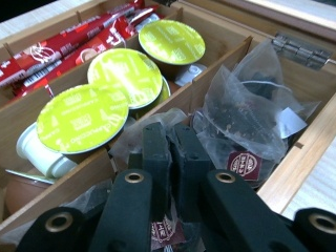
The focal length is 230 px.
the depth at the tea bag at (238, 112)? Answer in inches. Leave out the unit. 5
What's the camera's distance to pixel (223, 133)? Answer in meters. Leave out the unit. 0.14
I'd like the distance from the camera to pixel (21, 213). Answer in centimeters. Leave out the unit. 10
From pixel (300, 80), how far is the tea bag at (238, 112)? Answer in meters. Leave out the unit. 0.07
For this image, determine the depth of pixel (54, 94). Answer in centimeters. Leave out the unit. 15
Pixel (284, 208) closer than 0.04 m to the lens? no
